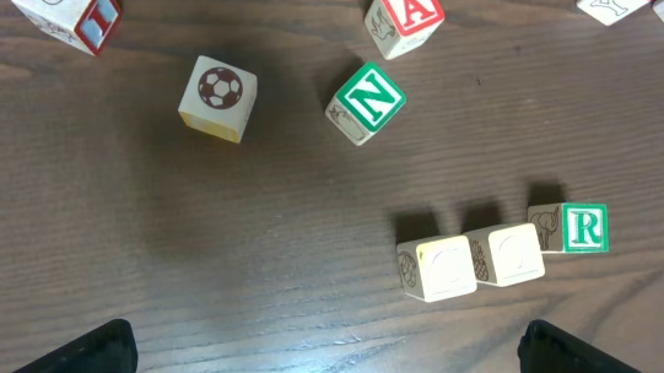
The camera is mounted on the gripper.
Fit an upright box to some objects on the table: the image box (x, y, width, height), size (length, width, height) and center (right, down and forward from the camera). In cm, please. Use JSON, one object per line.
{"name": "wooden alphabet block", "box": [396, 236, 80, 67], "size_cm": [3.4, 3.2, 3.1], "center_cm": [5.4, 4.4, 22.0]}
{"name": "wooden alphabet block", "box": [325, 63, 81, 83], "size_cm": [3.3, 2.9, 3.0], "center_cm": [1.6, -4.2, 22.4]}
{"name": "wooden alphabet block", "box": [464, 223, 81, 64], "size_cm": [3.3, 3.1, 3.0], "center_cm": [9.4, 3.8, 22.9]}

